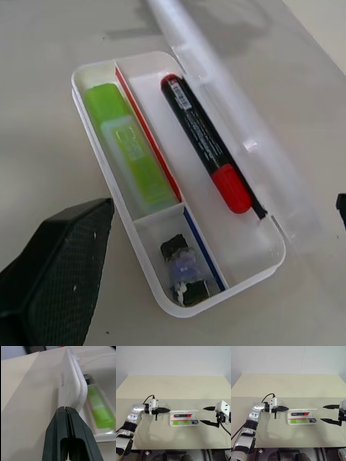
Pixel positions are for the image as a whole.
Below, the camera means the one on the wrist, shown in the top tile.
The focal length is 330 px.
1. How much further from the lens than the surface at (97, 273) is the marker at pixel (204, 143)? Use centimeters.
15.8 centimetres
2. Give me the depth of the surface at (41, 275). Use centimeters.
6.3 centimetres
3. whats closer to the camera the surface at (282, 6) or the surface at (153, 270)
the surface at (153, 270)
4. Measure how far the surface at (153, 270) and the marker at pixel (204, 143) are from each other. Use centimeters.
9.8 centimetres
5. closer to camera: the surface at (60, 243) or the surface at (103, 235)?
the surface at (60, 243)
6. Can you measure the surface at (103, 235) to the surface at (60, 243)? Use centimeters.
2.6 centimetres
